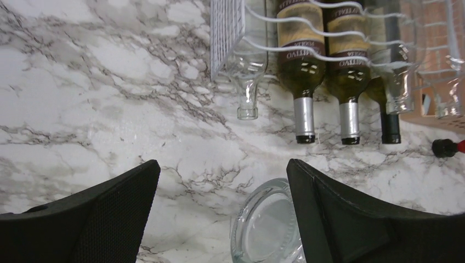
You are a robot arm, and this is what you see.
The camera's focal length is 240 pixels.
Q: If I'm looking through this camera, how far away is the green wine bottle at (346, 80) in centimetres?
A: 37.8 centimeters.
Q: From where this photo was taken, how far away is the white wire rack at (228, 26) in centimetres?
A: 28.1 centimeters.
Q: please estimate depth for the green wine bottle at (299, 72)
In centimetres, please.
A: 35.0 centimeters.
